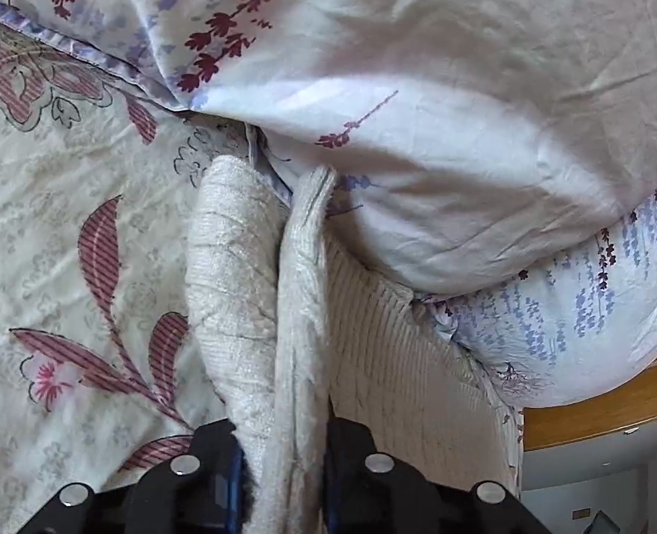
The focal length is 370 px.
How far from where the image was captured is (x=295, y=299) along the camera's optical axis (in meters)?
0.109

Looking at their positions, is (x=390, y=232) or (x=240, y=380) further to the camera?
(x=390, y=232)

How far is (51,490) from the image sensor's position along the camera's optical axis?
0.063 m

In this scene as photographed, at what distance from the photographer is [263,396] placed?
0.297ft

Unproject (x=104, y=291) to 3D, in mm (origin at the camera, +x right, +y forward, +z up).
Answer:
(-69, 98, -6)

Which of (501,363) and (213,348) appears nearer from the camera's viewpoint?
(213,348)

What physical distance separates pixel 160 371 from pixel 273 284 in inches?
1.81

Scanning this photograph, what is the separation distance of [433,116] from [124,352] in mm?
148

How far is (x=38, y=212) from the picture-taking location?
8.6 cm

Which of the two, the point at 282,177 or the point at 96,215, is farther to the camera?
the point at 282,177

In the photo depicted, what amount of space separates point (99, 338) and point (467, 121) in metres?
0.163

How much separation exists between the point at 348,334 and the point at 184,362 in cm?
10.0

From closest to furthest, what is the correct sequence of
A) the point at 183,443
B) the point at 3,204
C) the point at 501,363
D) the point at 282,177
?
the point at 3,204, the point at 183,443, the point at 282,177, the point at 501,363

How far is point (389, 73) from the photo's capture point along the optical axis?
0.433 feet

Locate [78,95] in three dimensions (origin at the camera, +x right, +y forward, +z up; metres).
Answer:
(-0.092, 0.106, 0.069)

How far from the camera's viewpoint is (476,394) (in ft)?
1.285

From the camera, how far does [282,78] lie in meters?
0.135

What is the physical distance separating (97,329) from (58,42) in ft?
0.398

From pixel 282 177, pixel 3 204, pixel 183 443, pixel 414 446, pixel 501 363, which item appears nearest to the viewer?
pixel 3 204

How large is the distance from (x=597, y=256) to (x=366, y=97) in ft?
0.992

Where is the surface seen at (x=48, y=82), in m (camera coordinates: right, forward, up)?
(-0.101, 0.096, 0.074)

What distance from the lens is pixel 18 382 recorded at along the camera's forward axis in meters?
0.067

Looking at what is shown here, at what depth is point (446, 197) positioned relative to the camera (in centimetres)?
17.8
